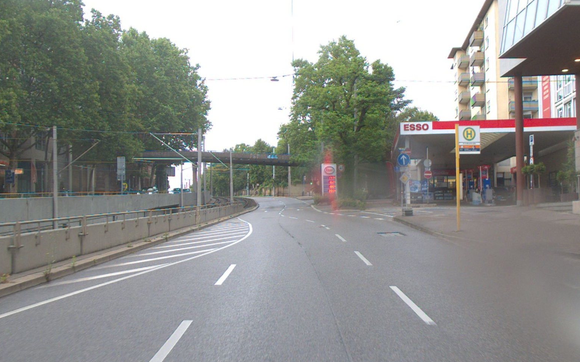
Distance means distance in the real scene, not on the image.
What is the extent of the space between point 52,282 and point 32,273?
1.36ft

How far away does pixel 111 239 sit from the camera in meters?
16.4

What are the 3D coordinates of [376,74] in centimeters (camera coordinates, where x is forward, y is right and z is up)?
(4733, 677, 792)

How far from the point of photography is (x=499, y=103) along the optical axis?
75.0 meters

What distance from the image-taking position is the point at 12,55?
191 feet

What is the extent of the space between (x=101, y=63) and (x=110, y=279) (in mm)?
51320

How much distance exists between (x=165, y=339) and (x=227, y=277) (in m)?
4.68

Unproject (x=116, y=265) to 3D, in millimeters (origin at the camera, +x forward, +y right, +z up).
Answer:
(13266, -3734, -1744)

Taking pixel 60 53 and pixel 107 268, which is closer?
pixel 107 268

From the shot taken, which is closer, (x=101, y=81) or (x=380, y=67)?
(x=380, y=67)

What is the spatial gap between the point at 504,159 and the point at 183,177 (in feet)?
128

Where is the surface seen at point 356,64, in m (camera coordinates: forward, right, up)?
(50.24, 5.52, 9.15)

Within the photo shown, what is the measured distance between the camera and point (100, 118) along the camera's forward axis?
204 ft

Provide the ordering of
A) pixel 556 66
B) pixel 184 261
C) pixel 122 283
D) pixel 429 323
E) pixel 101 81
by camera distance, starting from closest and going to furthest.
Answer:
pixel 429 323, pixel 122 283, pixel 184 261, pixel 556 66, pixel 101 81

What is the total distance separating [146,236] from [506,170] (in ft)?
209

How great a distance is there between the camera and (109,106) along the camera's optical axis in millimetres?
63291

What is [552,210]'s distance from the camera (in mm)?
24397

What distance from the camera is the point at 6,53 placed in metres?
50.8

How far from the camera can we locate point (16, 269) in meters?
10.9

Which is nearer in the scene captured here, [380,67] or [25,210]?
[25,210]

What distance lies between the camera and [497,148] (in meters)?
61.8

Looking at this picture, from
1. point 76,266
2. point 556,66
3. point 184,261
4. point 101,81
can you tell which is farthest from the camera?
point 101,81

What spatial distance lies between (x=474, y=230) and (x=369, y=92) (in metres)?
27.6
